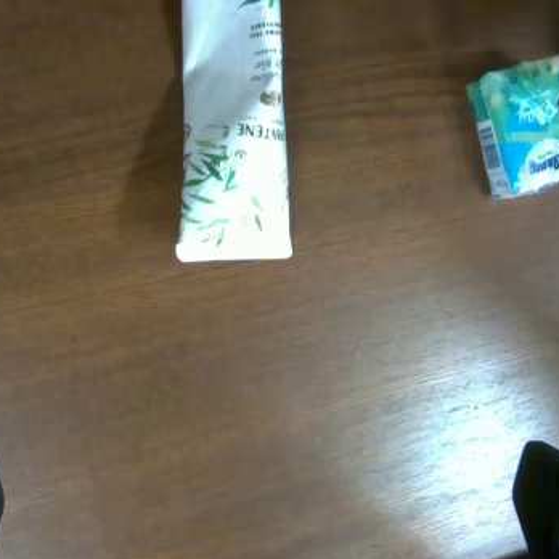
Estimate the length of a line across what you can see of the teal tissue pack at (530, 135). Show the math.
Physical span ≈ 7.6 cm
Edge pixels: (514, 67), (544, 190)
Span in the image = √((544 - 514)² + (190 - 67)²) = 127 px
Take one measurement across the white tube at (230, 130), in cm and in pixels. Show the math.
Physical span ≈ 5.3 cm
Edge pixels: (185, 130), (285, 130)
Span in the image = 285 - 185 = 100 px
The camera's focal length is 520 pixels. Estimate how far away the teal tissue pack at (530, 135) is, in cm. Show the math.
Distance from the camera = focal length × physical span / span in the image = 520 × 7.6 / 127 = 31.1 cm
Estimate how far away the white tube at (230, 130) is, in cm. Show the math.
Distance from the camera = focal length × physical span / span in the image = 520 × 5.3 / 100 = 27.6 cm
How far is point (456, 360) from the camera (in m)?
0.348
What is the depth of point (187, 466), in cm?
31.5
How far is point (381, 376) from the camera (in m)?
0.337
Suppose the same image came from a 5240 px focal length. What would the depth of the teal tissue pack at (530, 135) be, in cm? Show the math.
Distance from the camera = focal length × physical span / span in the image = 5240 × 7.6 / 127 = 313.6 cm
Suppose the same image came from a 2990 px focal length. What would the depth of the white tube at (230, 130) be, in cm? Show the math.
Distance from the camera = focal length × physical span / span in the image = 2990 × 5.3 / 100 = 158.5 cm
